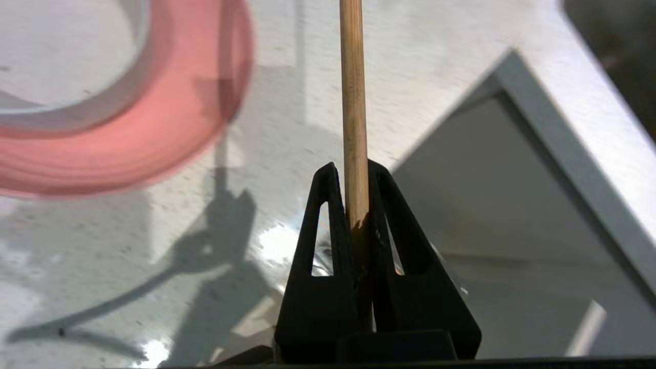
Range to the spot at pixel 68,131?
207 mm
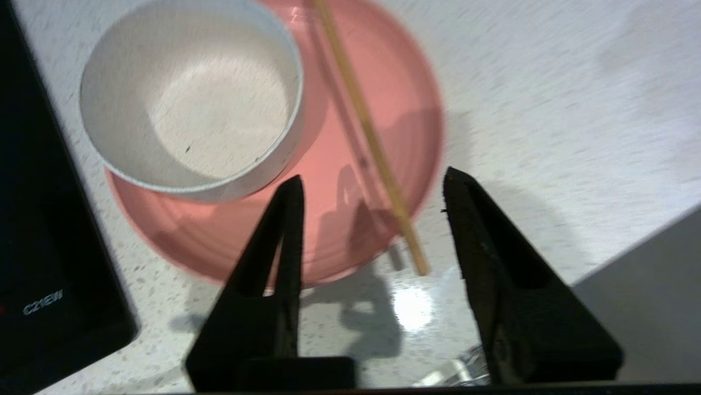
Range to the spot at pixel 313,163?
230 mm
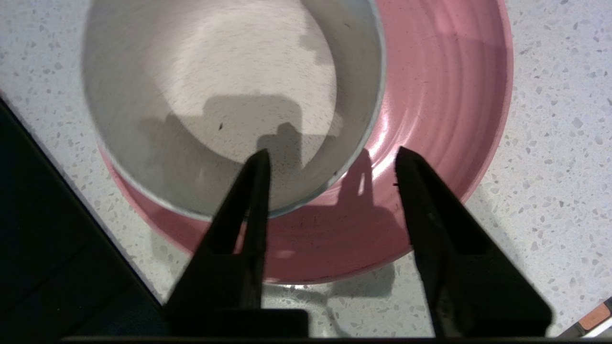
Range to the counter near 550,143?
155 mm
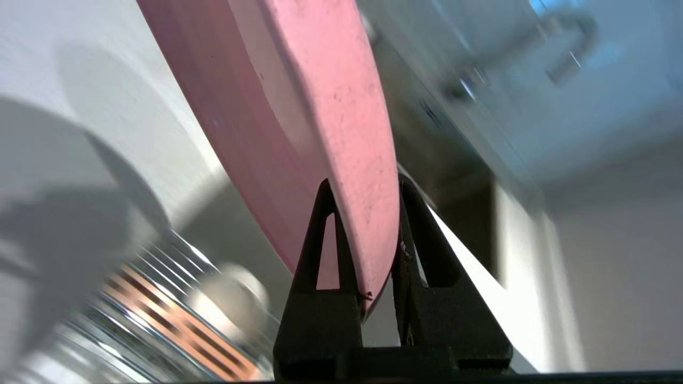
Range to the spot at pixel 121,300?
238 mm
